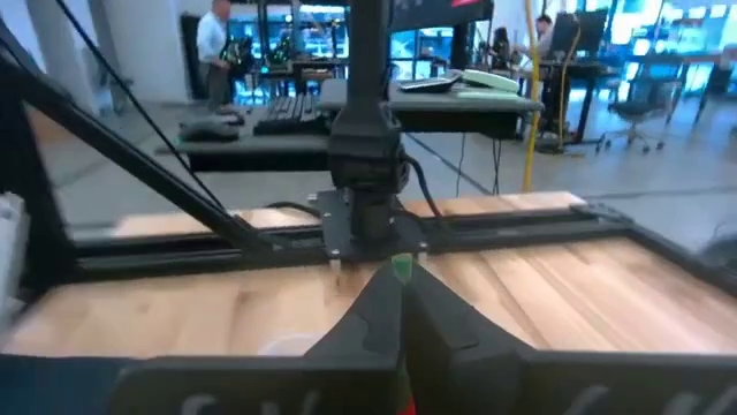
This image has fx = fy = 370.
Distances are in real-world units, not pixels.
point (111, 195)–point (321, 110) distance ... 100 inches
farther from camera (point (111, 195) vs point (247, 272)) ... point (111, 195)
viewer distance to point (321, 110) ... 31 inches
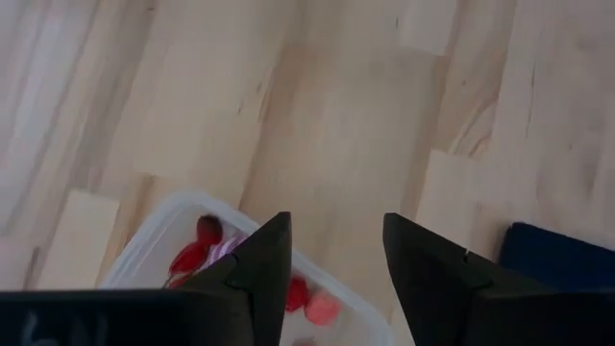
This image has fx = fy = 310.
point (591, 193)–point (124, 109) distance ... 16 inches
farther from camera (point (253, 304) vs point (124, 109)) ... point (124, 109)
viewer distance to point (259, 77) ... 10 inches
